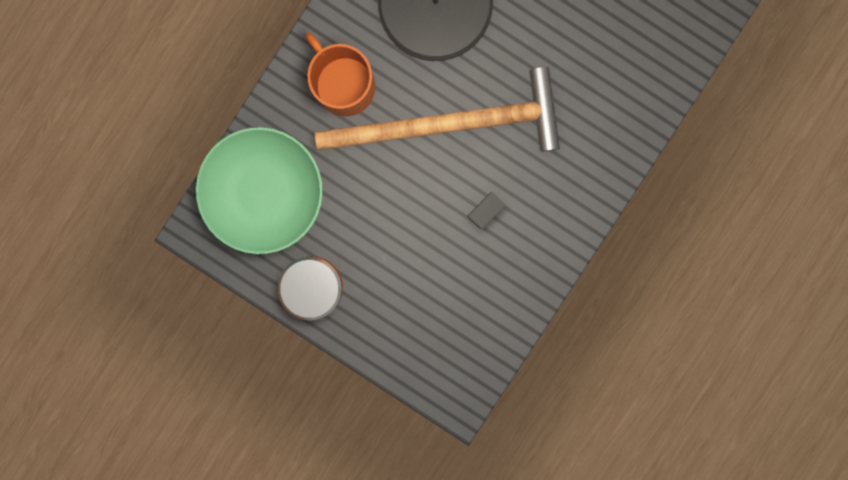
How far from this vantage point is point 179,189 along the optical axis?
222.4 centimetres

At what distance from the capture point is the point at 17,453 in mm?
2235

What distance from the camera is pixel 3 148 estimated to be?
7.291 ft

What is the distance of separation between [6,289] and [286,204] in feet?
3.840

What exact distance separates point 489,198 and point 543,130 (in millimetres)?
117

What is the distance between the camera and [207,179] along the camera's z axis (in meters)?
1.323

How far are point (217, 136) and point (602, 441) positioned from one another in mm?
1106

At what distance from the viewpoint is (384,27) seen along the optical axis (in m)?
1.332

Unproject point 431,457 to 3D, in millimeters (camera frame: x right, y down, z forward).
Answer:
(17, 491, 2236)

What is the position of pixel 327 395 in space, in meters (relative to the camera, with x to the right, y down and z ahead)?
(-0.218, 0.351, 2.233)

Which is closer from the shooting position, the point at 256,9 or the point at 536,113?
the point at 536,113

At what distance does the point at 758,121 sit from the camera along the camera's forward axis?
2223mm

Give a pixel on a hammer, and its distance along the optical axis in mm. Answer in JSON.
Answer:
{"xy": [459, 121], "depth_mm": 1323}

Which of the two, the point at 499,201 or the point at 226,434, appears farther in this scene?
the point at 226,434

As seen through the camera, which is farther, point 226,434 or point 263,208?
point 226,434

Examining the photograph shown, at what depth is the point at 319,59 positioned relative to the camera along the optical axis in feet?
4.181

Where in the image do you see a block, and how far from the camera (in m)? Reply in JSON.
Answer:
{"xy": [486, 210], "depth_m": 1.316}

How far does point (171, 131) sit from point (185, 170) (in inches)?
3.65

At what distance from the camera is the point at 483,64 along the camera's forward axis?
134.7cm
